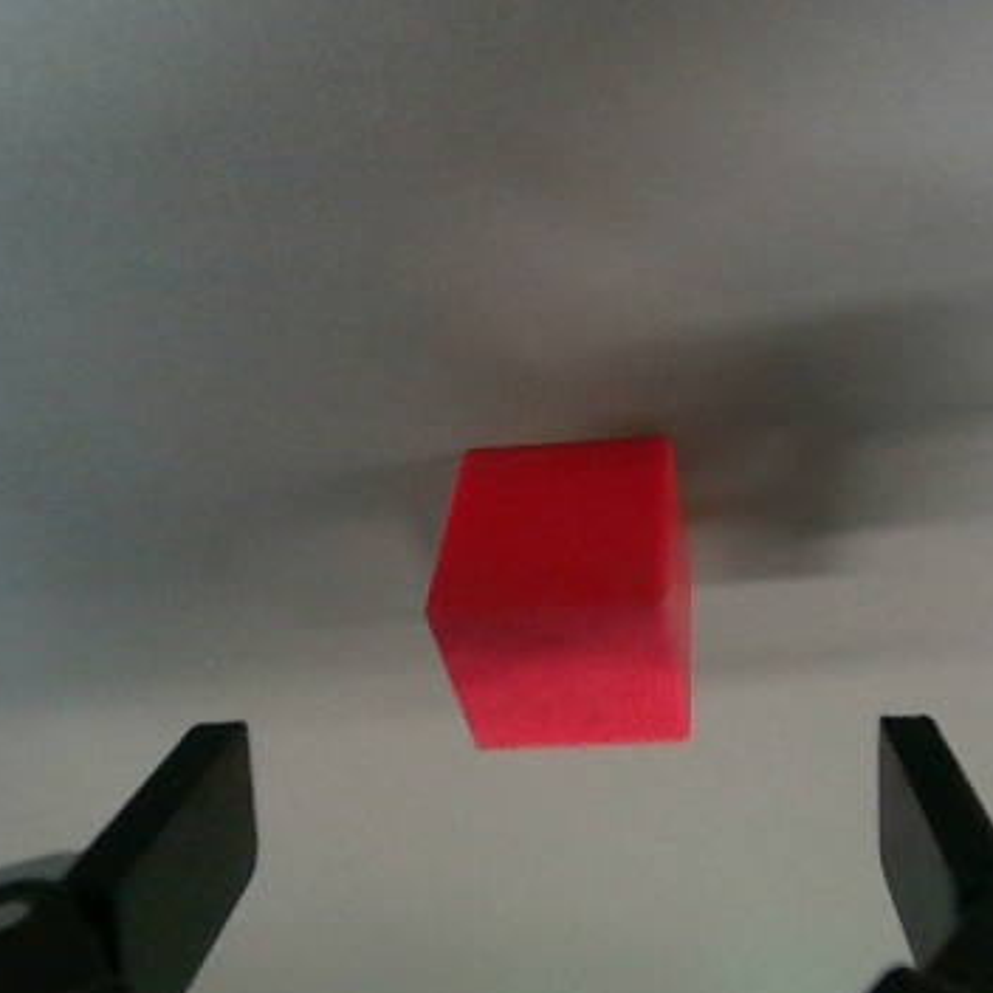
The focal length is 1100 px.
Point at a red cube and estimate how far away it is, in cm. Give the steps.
Position in the image: (559, 588)
Opposite edges: (549, 447), (567, 745)
Span in pixels = sqrt((567 - 549)^2 + (745 - 447)^2) = 299 px
Physical span: about 4.8 cm
Depth = focal length * physical span / span in pixels = 1100 * 4.8 / 299 = 17.7 cm
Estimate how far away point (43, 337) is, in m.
0.17
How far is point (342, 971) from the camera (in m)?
0.30
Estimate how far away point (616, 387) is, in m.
0.18
